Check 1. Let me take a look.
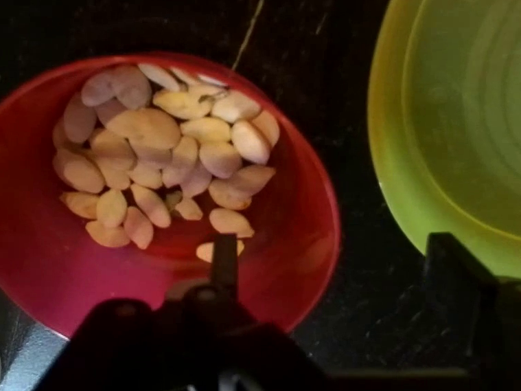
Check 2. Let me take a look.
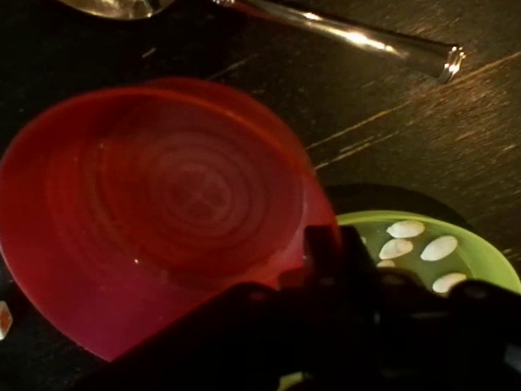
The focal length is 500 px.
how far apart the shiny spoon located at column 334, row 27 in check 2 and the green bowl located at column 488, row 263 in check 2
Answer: approx. 6.2 in
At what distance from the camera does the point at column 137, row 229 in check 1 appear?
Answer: approx. 8.3 in
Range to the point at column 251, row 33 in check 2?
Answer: approx. 8.7 in
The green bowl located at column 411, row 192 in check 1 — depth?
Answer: approx. 7.7 in
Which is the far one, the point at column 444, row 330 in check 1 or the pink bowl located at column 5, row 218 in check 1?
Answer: the point at column 444, row 330 in check 1
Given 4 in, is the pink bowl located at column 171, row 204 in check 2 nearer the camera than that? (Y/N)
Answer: N
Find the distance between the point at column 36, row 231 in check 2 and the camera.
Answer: approx. 7.3 in
